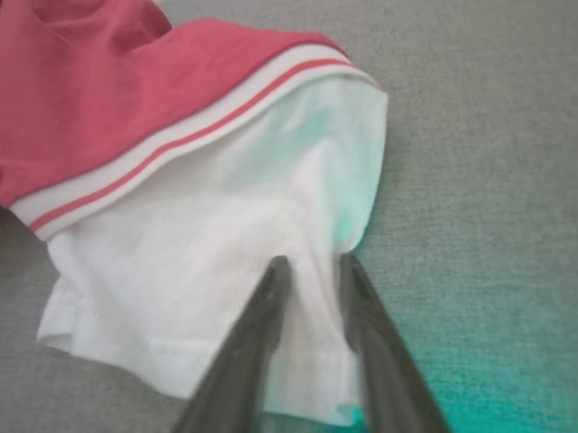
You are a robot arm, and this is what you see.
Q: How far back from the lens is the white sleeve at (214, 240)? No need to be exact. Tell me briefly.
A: 11 centimetres, roughly.
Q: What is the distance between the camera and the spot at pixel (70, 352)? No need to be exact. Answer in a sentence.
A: It's roughly 11 centimetres from the lens.
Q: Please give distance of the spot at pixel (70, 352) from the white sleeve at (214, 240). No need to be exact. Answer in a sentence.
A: The distance is about 7 centimetres.
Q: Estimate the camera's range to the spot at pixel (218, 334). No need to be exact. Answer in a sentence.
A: It's roughly 9 centimetres from the lens.
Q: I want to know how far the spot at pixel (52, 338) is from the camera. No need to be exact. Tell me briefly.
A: About 11 centimetres from the camera.
